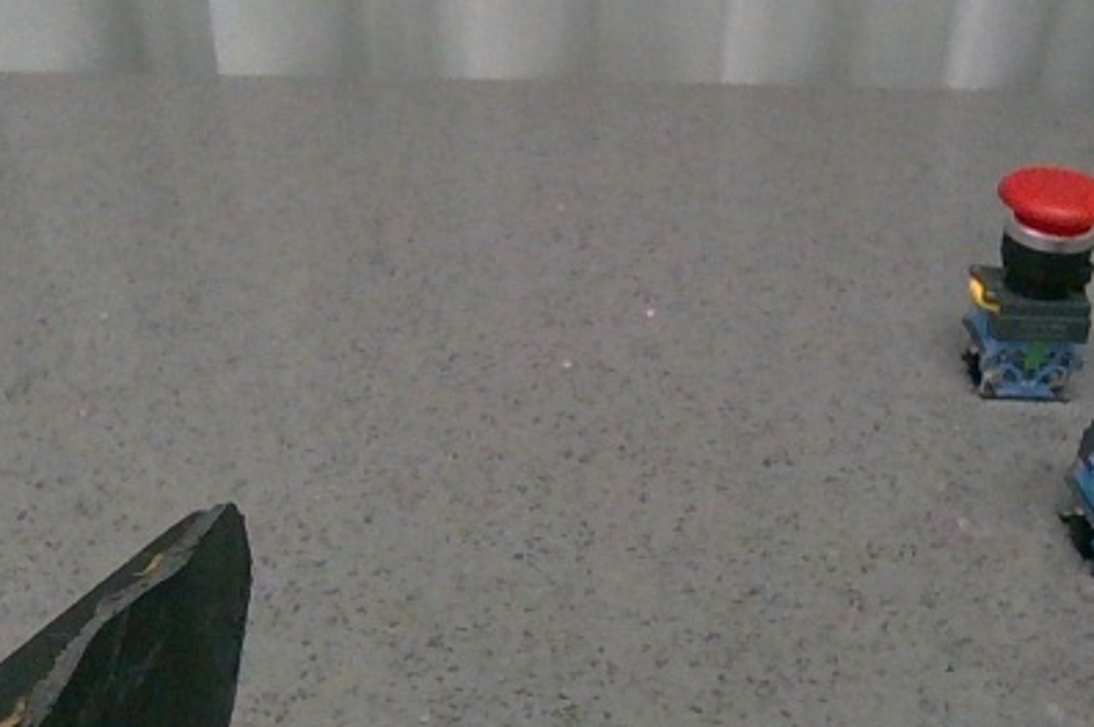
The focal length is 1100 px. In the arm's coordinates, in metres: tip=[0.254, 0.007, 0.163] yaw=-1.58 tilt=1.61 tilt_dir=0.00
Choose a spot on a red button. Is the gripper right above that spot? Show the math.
Red button: pixel (1045, 282)
Spot straight below the gripper: below the picture
Offset right in the picture ≈ 0.147 m
Offset up in the picture ≈ 0.245 m
Picture right, in the arm's axes = (cos(yaw), sin(yaw)) = (cos(-1.58), sin(-1.58)) = (-0.009, -1.000)
Picture up, in the arm's axes = (-sin(yaw), cos(yaw)) = (1.000, -0.009)
Move = offset right × picture right + offset up × picture up = 0.147 × (-0.009, -1.000) + 0.245 × (1.000, -0.009) = (0.244, -0.149) m
New position = tip + move = (0.254, 0.007) + (0.244, -0.149) = (0.498, -0.142) m
Distance to move = √(0.244² + (-0.149)²) = 0.286 m
Lined up (within 0.02 m)? 0.286 ≥ 0.02, so no
